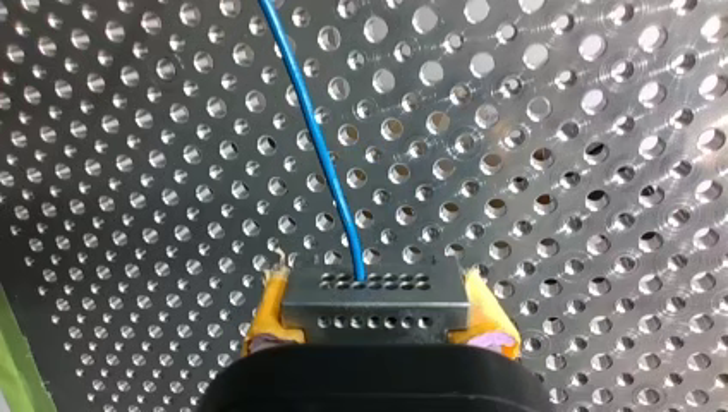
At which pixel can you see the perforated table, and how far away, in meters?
(557,129), 0.207 meters

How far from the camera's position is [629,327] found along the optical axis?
232 millimetres

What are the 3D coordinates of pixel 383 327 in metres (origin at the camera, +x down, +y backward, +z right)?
(0.024, -0.115, 0.004)

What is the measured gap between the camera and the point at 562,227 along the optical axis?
222mm

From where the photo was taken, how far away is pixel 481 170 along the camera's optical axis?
220 mm

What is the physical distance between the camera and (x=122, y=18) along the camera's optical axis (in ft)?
0.76

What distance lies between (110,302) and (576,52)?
10.93 inches

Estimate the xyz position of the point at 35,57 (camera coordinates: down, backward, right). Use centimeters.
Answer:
(-7.9, -25.2, -16.1)

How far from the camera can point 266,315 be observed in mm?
120

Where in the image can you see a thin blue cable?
[320,146]

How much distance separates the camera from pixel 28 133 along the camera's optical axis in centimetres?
27.1

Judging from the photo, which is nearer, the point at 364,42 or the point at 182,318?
the point at 364,42

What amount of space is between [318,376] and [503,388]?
28mm

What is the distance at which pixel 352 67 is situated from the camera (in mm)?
216

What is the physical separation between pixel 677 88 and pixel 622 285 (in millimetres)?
84

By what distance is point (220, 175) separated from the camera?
25.4 centimetres

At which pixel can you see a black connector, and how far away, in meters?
(378, 290), 0.118 meters

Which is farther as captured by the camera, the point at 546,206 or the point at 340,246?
the point at 340,246

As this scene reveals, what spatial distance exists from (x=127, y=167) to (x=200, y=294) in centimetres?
7.7

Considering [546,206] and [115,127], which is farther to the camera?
[115,127]
